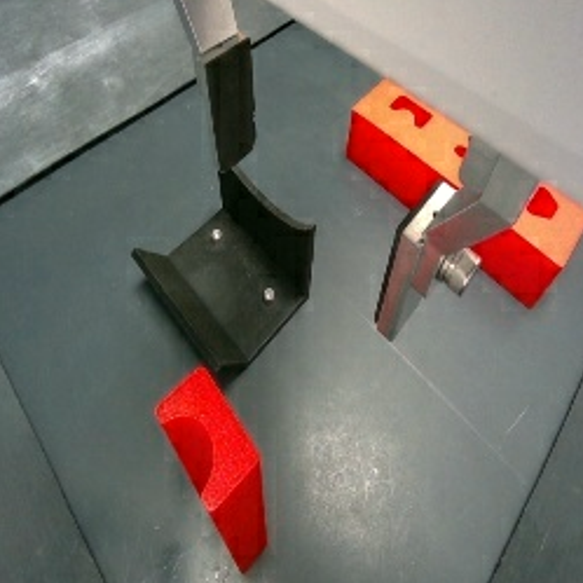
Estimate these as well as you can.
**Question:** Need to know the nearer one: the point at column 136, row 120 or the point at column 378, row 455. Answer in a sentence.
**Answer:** The nearer to the camera, of the point at column 136, row 120 and the point at column 378, row 455, is the point at column 378, row 455.

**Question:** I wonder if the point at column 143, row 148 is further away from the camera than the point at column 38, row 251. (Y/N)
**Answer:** Y.

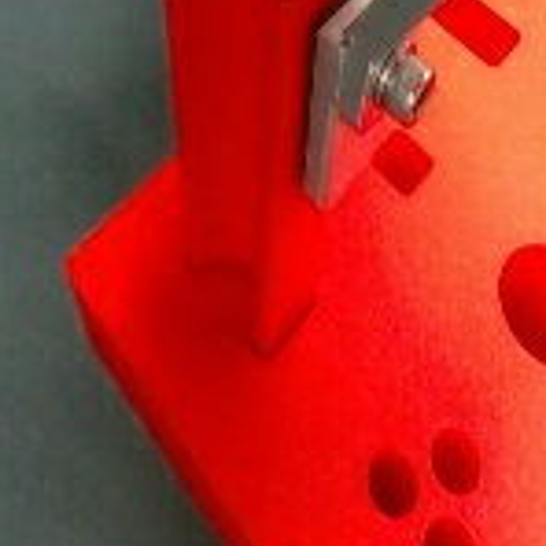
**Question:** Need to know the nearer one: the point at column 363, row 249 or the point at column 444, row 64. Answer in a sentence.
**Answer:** The nearer to the camera, of the point at column 363, row 249 and the point at column 444, row 64, is the point at column 363, row 249.

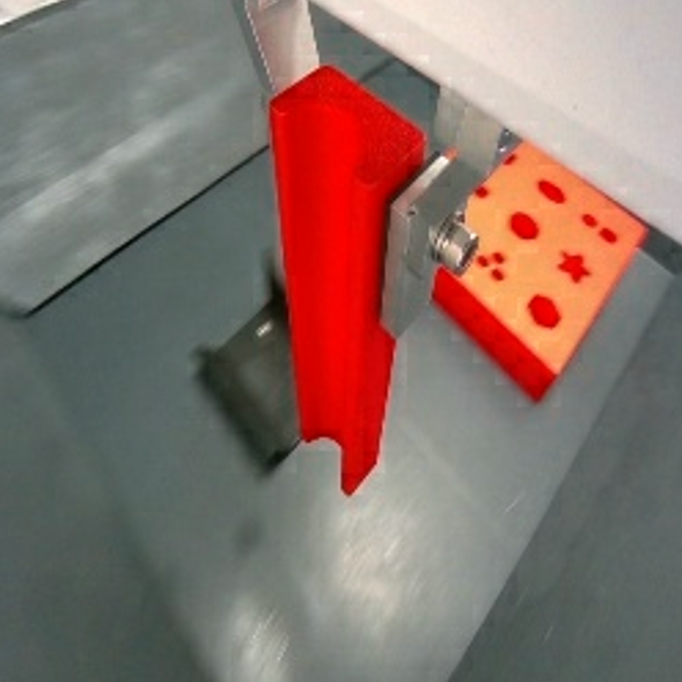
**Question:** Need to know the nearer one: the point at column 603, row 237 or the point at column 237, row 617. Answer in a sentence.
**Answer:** The nearer to the camera, of the point at column 603, row 237 and the point at column 237, row 617, is the point at column 237, row 617.

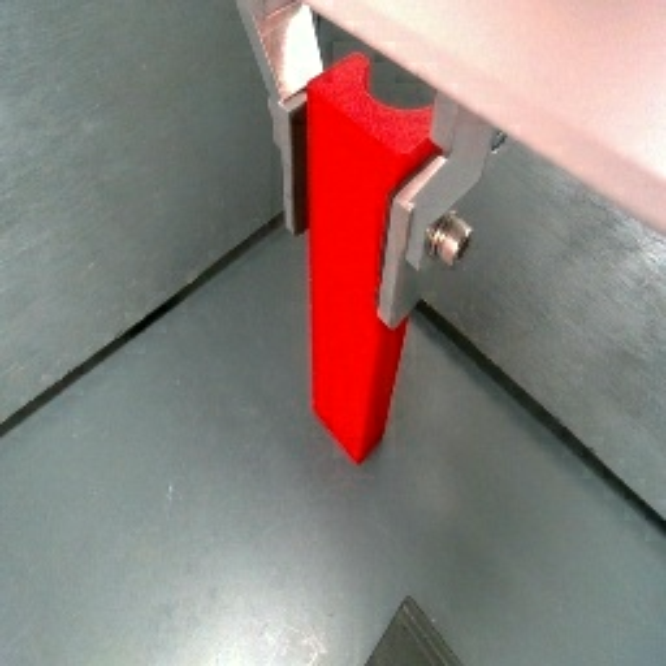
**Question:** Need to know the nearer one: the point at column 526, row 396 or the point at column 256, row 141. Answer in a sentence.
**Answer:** The nearer to the camera, of the point at column 526, row 396 and the point at column 256, row 141, is the point at column 526, row 396.

